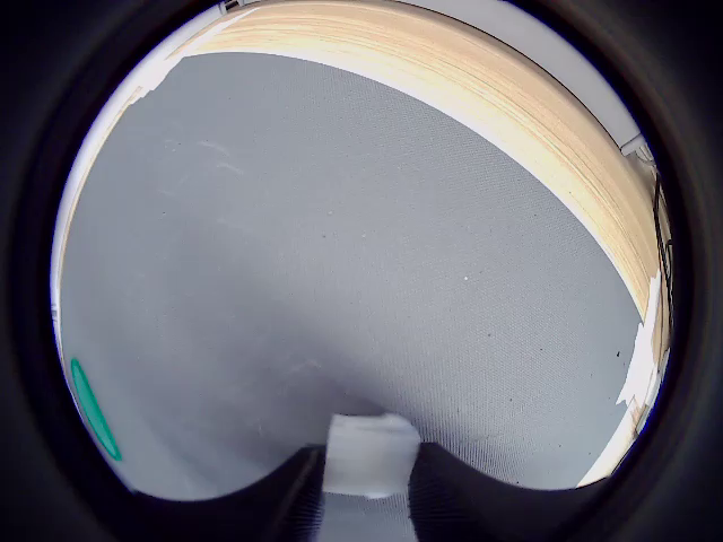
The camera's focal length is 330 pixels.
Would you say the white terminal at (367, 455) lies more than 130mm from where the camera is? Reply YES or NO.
NO.
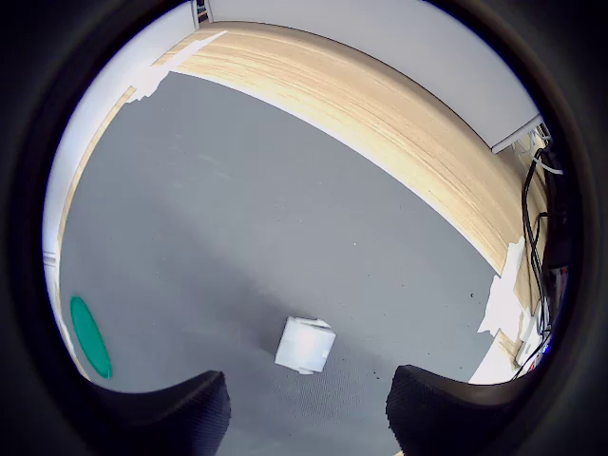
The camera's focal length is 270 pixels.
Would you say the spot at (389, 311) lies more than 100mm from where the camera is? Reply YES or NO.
YES.
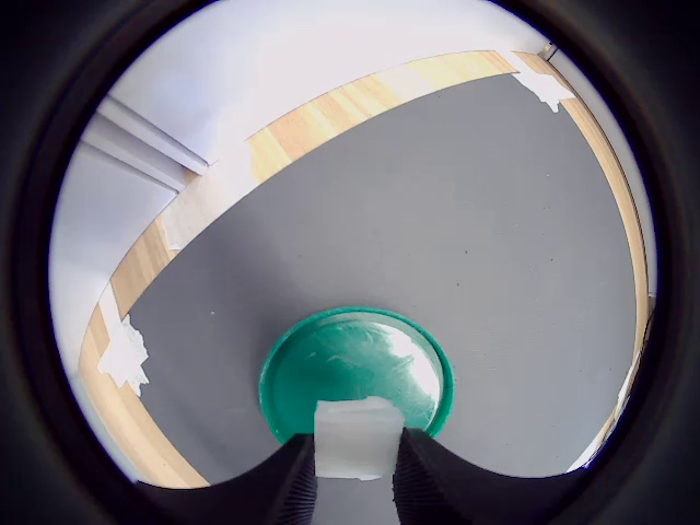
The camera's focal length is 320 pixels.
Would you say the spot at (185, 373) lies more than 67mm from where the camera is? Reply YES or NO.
YES.
